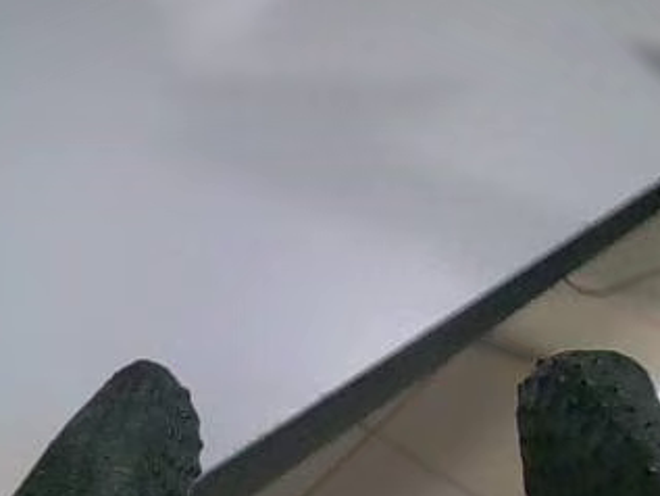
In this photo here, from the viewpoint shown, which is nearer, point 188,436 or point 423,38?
point 188,436

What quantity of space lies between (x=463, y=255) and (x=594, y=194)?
6.2 cm

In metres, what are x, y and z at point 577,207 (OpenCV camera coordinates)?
(0.076, -0.012, 0.268)

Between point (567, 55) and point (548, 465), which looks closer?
point (548, 465)

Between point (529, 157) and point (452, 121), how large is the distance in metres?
0.03

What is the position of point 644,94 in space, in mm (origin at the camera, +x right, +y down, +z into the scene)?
(122, -59, 344)

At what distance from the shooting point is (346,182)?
0.26 m

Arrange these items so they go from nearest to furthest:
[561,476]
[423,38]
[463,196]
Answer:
[561,476] → [463,196] → [423,38]

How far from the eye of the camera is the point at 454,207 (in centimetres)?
26.0

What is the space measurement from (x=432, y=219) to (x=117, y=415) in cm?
17.9

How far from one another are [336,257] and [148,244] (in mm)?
50

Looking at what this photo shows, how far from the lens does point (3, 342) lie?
0.19m

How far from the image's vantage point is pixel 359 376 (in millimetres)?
195

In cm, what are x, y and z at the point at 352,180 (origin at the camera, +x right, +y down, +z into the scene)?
(0.7, -2.0, 26.4)

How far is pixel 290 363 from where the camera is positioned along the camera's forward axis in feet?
0.64

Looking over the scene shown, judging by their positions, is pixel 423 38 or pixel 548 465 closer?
pixel 548 465

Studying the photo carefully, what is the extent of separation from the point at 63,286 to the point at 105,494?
14.4cm

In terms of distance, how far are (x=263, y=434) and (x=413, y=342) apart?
5.1 centimetres

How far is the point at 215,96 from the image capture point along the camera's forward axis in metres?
0.30

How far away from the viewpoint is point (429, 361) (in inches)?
8.53

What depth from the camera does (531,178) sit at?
0.917 ft

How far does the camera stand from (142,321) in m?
0.20

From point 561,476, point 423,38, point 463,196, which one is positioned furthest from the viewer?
point 423,38
